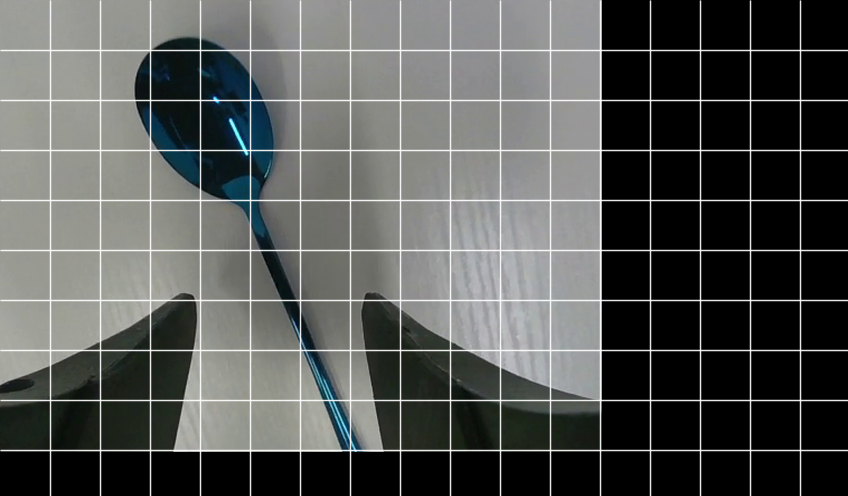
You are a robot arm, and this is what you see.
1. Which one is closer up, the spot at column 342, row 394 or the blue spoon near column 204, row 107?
The blue spoon near column 204, row 107.
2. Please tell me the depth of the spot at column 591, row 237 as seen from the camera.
Around 14.8 centimeters.
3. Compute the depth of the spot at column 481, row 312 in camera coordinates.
Around 15.5 centimeters.
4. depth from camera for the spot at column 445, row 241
Around 15.3 centimeters.
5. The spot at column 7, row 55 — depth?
Around 16.0 centimeters.
